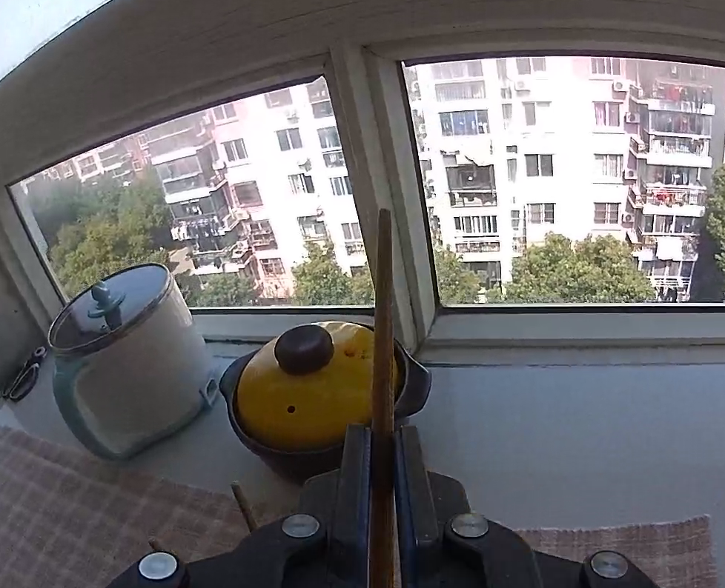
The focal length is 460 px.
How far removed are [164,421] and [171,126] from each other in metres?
0.342

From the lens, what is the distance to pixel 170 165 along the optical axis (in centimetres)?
51.9

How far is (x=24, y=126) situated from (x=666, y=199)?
78.3 cm

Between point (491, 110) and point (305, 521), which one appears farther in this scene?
point (491, 110)

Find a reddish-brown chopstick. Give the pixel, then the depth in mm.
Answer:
(383,395), 123 mm

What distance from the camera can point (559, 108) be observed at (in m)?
0.368

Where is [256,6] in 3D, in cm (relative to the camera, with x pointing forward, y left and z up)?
(32.3, 9.1, 24.4)

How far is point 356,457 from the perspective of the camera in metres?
0.102

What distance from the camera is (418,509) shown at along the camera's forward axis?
8.4cm

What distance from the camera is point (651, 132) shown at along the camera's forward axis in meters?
0.351

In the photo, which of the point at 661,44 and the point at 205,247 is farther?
the point at 205,247

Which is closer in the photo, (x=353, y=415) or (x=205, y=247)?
(x=353, y=415)

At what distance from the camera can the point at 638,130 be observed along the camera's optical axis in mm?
355

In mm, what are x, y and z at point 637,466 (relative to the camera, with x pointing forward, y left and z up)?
(326, -240, -149)

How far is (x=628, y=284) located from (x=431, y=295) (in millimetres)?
228

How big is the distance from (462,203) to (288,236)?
20.8cm

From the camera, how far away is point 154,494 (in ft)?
1.330

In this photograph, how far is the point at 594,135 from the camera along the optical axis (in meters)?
0.372
